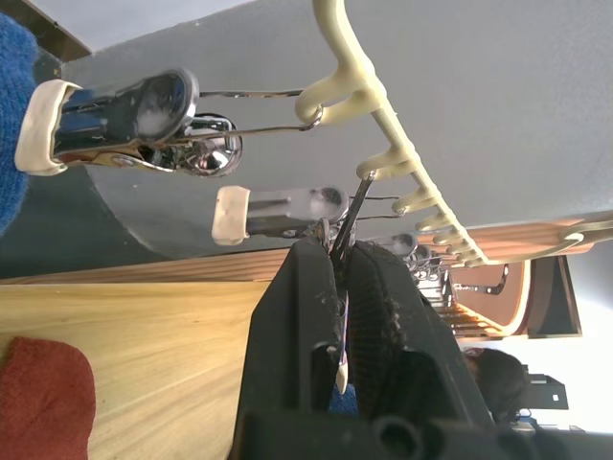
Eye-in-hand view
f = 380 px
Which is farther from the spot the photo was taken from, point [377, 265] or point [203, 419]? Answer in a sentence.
That's point [203, 419].

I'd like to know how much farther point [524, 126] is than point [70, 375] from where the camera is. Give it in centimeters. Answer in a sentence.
Point [524, 126] is 30 centimeters farther back.

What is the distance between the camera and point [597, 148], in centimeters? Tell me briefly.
Around 53 centimeters.

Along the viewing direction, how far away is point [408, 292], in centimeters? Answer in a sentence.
That's 7 centimeters.

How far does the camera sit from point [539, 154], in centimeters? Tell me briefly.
Roughly 56 centimeters from the viewpoint.

